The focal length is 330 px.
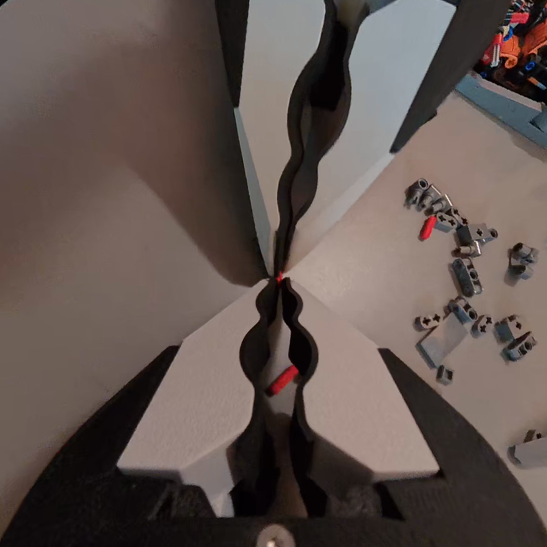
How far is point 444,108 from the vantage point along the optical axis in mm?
240

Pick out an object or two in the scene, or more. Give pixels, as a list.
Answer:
- thin red pin (279,278)

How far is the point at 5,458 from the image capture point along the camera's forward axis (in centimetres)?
10.4

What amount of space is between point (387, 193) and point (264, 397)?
136 mm

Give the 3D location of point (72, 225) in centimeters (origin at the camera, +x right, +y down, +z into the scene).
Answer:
(-7.9, -1.7, 13.7)

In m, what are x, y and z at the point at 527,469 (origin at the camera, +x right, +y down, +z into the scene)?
(0.140, 0.109, 0.168)

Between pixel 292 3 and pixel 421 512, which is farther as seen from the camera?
pixel 292 3

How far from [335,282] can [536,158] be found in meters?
0.209

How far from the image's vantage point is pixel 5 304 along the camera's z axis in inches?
4.73

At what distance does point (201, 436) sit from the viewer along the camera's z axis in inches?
2.59

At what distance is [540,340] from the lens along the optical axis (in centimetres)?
20.2

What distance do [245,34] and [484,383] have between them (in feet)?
0.646

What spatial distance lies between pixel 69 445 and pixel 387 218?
179mm

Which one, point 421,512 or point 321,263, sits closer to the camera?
point 421,512

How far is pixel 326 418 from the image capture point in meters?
0.070

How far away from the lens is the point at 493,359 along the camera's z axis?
0.185 metres

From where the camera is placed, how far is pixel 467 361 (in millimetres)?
179
